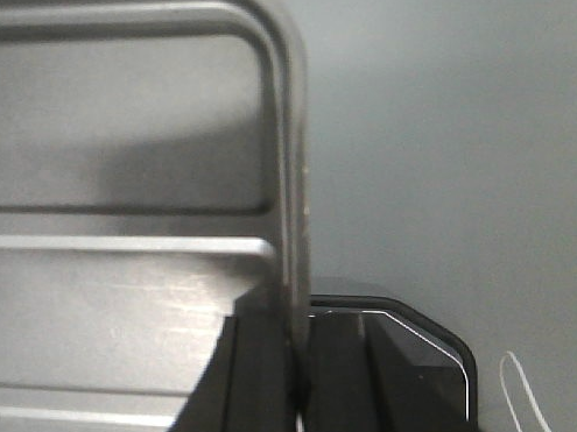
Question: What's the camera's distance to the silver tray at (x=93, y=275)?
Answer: 0.142 m

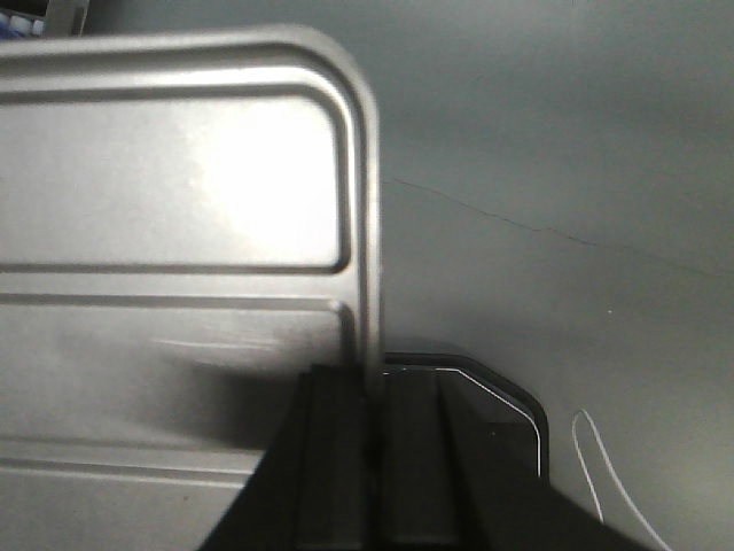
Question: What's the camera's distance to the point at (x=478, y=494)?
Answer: 0.074 m

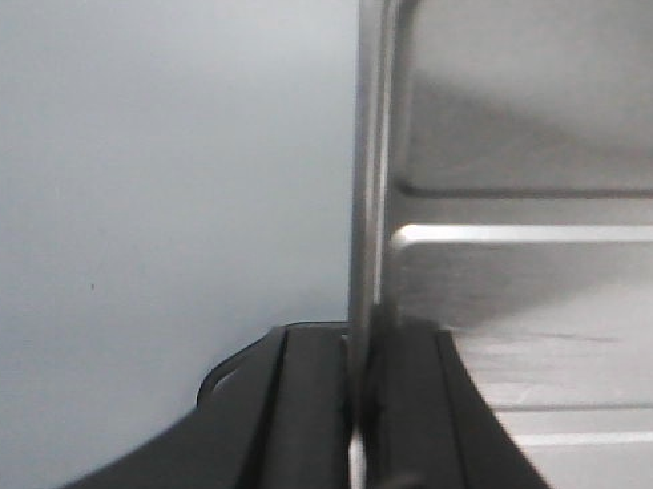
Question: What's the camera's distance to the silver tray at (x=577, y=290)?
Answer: 0.134 m

